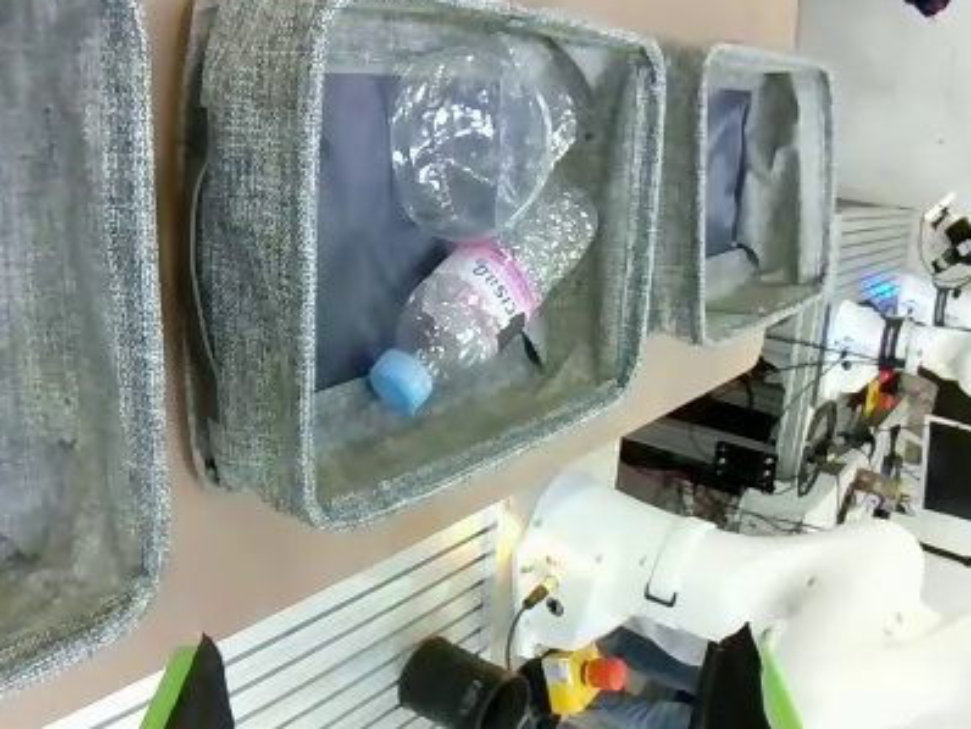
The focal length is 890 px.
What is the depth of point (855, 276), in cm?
191.3
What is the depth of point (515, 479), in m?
0.61
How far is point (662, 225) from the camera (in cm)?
59.1
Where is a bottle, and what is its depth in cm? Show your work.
Position in the image: (486, 288)
Opposite edges: (444, 261), (518, 328)
Size in pixels = sqrt((518 - 444)^2 + (328 - 261)^2) = 100 px
Actual size ≈ 5.3 cm
Depth = focal length * actual size / size in pixels = 890 * 5.3 / 100 = 47.2 cm
